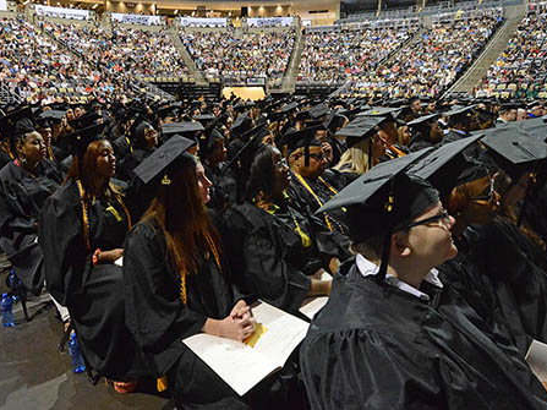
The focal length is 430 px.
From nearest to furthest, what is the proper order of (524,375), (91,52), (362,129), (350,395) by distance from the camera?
(350,395) < (524,375) < (362,129) < (91,52)

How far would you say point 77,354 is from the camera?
3166 millimetres

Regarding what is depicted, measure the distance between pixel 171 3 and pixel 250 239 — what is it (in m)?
50.7

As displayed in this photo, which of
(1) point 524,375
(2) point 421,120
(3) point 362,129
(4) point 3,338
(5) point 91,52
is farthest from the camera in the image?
(5) point 91,52

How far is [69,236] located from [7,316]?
166cm

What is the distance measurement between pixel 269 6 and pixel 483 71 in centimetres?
3032

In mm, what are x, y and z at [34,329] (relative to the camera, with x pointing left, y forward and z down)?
(2180, 3771, 1140)

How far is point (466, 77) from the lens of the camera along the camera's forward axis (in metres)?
24.5

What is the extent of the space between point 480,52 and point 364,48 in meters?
9.90

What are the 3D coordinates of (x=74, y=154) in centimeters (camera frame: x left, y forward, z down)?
(151, 314, -38)

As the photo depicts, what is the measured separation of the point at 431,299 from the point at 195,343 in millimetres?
1079

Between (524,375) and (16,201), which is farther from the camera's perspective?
(16,201)

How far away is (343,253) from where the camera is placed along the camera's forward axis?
3.36 m

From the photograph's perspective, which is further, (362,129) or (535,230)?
(362,129)

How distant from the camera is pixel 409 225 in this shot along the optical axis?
1.41 m

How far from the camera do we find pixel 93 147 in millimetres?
2995

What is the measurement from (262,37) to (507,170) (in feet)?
134

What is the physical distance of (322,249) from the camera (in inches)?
128

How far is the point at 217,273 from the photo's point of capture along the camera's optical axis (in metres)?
2.34

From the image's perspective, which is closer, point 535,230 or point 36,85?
point 535,230

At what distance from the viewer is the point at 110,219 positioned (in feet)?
10.0

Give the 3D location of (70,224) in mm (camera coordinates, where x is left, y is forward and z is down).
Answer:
(1366, 2788, 132)

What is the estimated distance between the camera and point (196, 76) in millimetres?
31617
